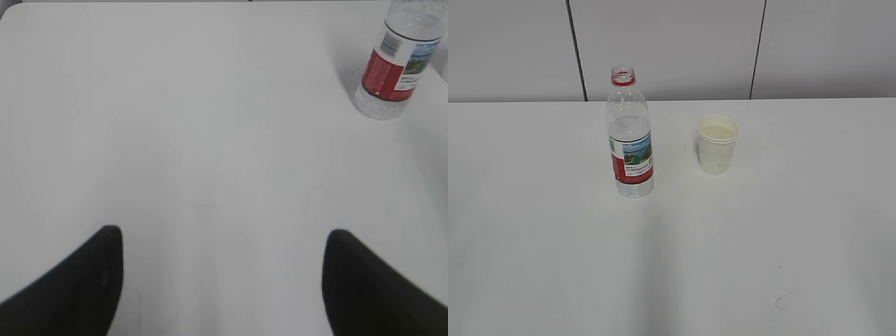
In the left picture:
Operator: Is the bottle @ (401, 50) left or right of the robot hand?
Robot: Right.
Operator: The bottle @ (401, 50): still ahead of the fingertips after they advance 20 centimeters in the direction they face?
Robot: Yes.
